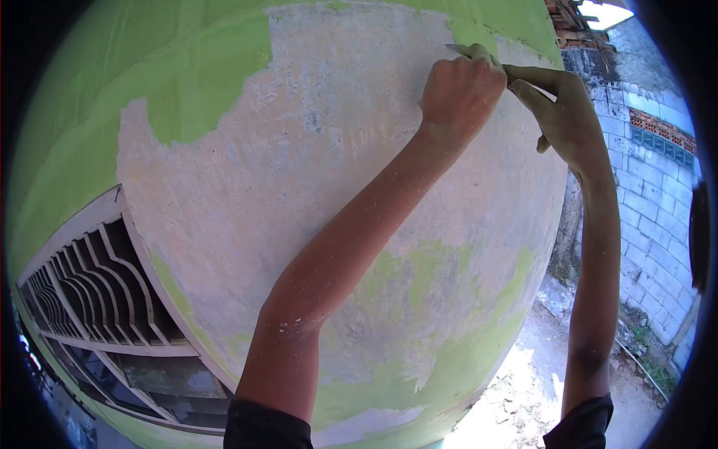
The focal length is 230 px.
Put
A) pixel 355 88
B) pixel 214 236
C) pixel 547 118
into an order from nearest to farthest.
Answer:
pixel 547 118 < pixel 355 88 < pixel 214 236

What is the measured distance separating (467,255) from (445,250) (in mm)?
56

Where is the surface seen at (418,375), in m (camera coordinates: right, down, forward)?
(0.157, 0.357, 0.494)

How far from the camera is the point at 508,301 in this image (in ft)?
1.55

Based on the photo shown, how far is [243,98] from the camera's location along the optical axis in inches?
7.27

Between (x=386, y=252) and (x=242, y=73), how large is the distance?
28.4 centimetres

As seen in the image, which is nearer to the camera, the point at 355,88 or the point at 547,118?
the point at 547,118

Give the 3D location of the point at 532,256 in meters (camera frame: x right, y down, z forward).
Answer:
(0.425, 0.050, 0.435)

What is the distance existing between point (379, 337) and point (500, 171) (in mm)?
348

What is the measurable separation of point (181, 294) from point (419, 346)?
0.45m

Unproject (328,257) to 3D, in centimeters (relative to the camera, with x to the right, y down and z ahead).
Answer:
(-2.5, 2.0, 20.5)

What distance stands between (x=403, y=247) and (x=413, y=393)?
515mm

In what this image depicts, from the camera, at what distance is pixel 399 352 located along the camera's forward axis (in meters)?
0.42

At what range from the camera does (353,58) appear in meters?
0.20

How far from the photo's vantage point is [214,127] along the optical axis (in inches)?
7.39

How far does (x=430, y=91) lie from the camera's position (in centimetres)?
18.4

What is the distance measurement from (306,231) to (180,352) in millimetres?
386

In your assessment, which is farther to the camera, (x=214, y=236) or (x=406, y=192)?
(x=214, y=236)

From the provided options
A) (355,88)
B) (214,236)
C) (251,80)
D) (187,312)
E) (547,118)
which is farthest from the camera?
(187,312)

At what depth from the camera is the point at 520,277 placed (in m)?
0.45

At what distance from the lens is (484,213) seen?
1.092 ft

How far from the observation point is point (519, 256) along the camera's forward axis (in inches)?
16.26

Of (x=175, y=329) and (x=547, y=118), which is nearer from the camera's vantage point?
(x=547, y=118)
